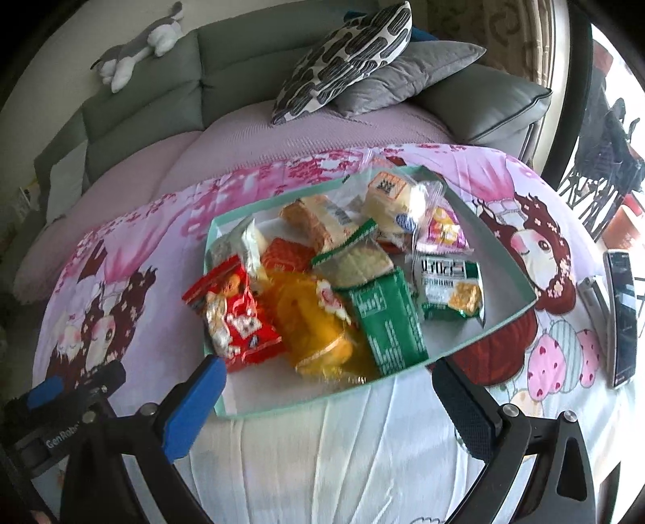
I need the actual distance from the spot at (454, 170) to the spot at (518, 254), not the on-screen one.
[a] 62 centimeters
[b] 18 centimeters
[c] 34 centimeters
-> b
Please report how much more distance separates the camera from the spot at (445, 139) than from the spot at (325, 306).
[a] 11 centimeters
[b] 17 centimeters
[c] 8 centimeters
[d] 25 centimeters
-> d
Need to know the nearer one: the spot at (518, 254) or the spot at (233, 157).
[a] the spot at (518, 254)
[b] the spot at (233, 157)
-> a
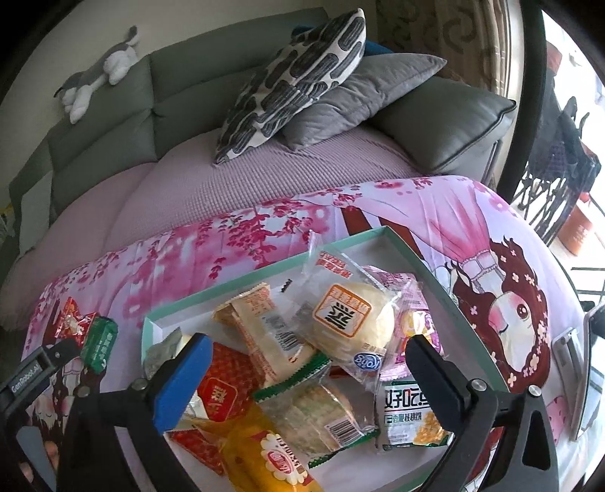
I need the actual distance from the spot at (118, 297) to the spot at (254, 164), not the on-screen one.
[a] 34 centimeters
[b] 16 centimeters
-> a
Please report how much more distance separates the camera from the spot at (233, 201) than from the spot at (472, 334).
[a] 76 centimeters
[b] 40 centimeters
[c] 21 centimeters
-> c
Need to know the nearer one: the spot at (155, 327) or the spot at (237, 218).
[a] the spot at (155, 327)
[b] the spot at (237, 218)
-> a
